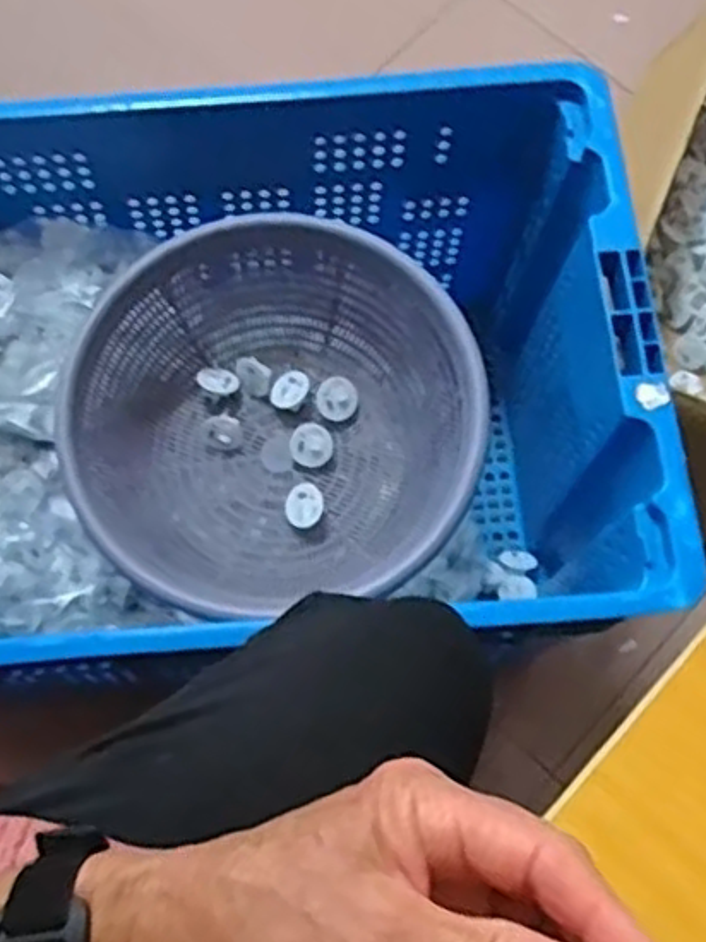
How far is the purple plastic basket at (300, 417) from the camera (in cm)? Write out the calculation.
Opposite edges: (57, 417), (490, 417)
True span ≈ 32.5 cm
Apparent span = 490 - 57 = 433 px
Focal length ≈ 1030 px
Depth = focal length * true span / apparent span = 1030 * 32.5 / 433 = 77.3 cm
